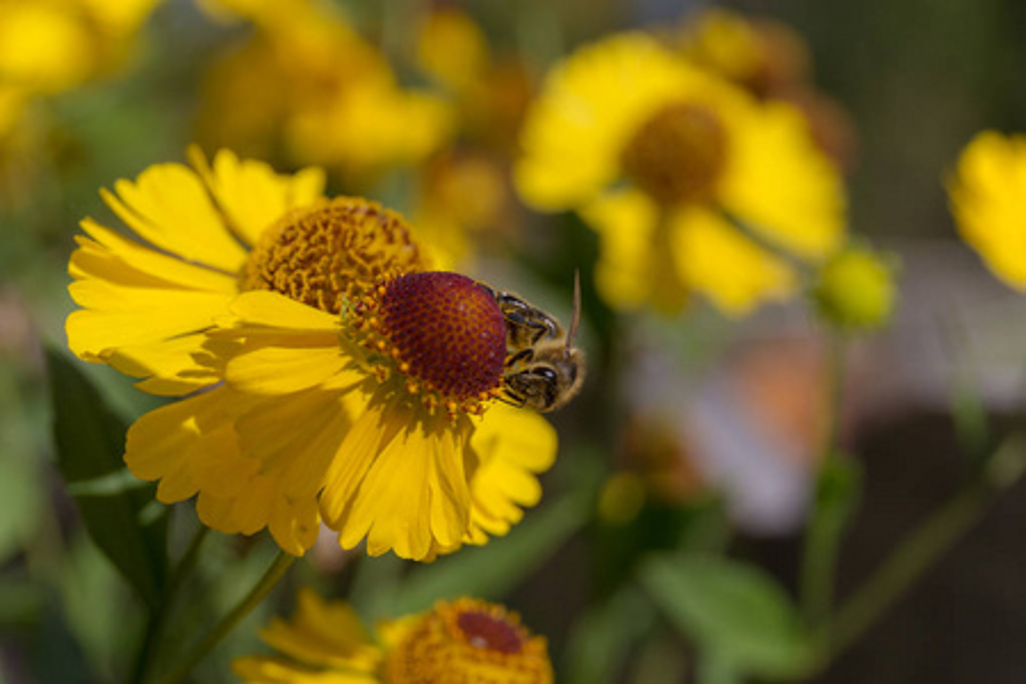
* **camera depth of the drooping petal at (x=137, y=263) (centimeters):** 15
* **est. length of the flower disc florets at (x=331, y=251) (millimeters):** 15
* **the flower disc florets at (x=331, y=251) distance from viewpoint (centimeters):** 15
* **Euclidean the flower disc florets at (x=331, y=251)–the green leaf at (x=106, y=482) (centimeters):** 3
